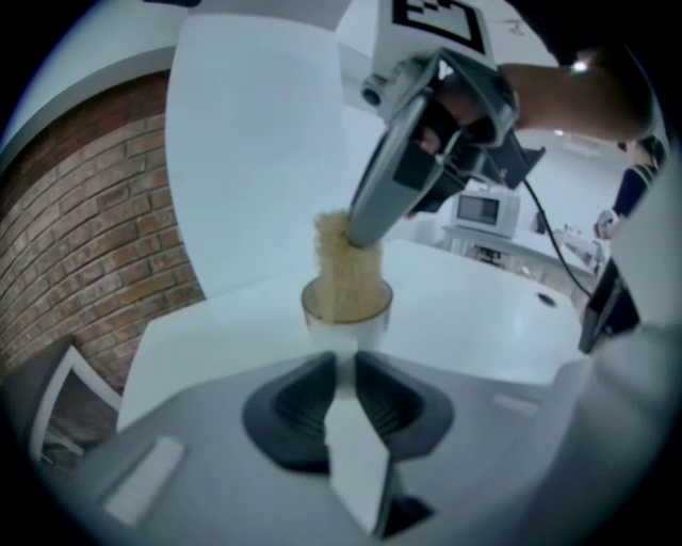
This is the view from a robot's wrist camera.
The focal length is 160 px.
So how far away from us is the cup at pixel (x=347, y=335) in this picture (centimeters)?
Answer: 11.3 cm
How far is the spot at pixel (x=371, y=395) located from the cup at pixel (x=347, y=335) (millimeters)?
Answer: 44 mm
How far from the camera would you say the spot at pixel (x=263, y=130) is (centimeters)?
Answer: 23.5 cm
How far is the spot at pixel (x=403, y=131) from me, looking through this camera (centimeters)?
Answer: 5.9 cm
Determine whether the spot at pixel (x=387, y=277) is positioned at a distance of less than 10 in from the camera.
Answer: no
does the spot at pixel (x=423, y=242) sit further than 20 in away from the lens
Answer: yes
